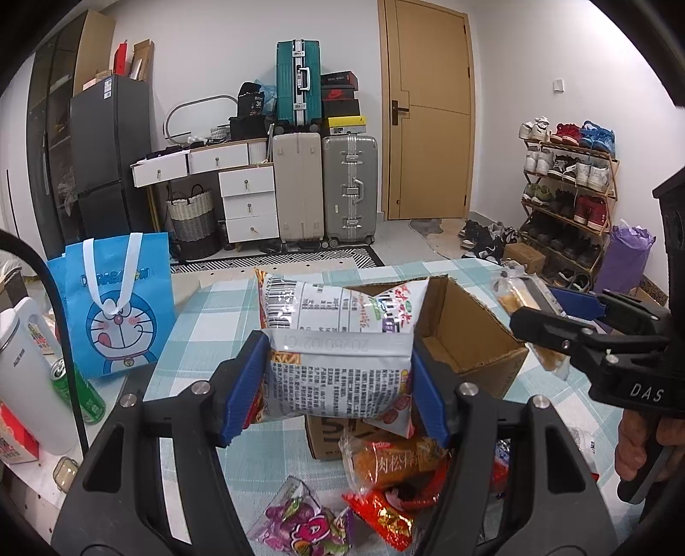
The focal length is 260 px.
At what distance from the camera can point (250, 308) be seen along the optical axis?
60.5 cm

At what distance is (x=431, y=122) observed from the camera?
2761 mm

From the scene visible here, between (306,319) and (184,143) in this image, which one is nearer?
(306,319)

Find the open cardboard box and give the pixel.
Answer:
(471, 342)

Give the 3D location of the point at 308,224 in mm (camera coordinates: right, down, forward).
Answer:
(-231, -361, 2184)

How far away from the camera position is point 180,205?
1916 millimetres

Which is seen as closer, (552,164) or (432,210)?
(552,164)

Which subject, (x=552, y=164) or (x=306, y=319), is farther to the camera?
(x=552, y=164)

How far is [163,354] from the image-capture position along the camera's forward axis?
44.5cm

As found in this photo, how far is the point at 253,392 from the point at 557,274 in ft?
8.40

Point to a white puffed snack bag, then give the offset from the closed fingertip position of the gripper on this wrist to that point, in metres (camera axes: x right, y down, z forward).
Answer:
[343, 338], offset (0.003, -0.005, -0.023)

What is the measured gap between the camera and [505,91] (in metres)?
2.16

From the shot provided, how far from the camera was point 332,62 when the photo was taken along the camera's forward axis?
2.21 metres

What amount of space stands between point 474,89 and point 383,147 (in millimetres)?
1640

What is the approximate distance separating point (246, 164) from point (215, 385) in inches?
82.58

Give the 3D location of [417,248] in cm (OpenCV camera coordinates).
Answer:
(75.2, -18.3, 237.1)

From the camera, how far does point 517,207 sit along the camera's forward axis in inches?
97.57

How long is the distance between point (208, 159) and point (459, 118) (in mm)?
2986

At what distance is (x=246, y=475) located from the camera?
0.843 ft
